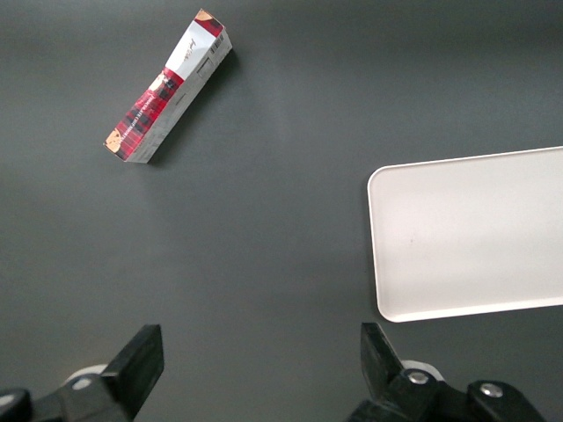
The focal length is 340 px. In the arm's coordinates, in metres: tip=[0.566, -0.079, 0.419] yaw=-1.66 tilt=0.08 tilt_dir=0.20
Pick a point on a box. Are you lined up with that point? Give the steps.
Box: at (204, 46)
Where the gripper would land: (281, 225)
Offset right in the image ≈ -0.099 m
Offset up in the image ≈ 0.258 m
Image right, in the arm's axes = (cos(yaw), sin(yaw)) = (cos(-1.66), sin(-1.66)) = (-0.089, -0.996)
Image up, in the arm's axes = (-sin(yaw), cos(yaw)) = (0.996, -0.089)
Move = offset right × image right + offset up × image up = -0.099 × (-0.089, -0.996) + 0.258 × (0.996, -0.089) = (0.266, 0.076) m
Goal = tip + move = (0.566, -0.079) + (0.266, 0.076) = (0.832, -0.003) m
Length of the move = √(0.266² + 0.076²) = 0.277 m
Lined up (within 0.02 m)? 0.277 ≥ 0.02, so no
